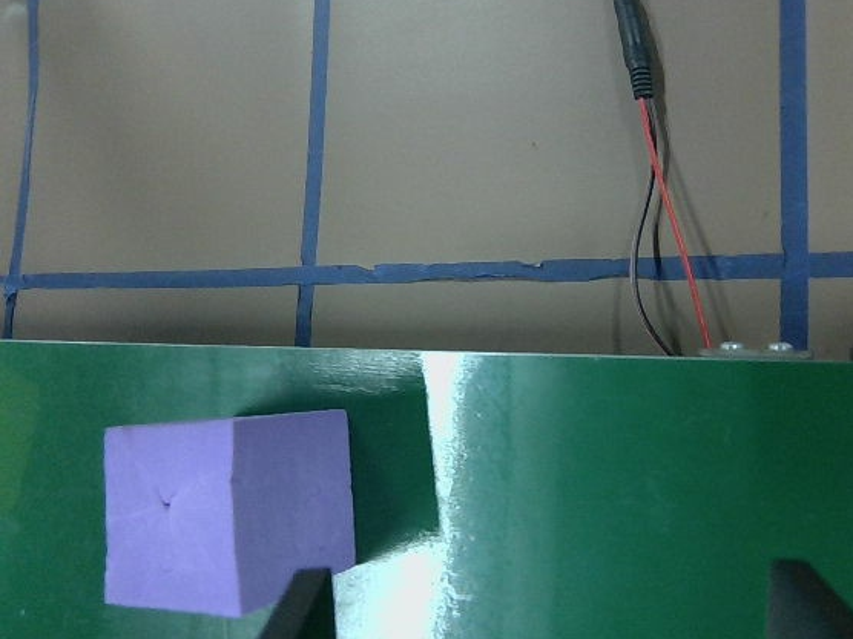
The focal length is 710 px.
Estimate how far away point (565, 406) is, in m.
0.240
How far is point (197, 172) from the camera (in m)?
0.414
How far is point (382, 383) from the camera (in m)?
0.270
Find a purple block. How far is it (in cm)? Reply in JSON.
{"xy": [220, 506], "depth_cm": 23.1}
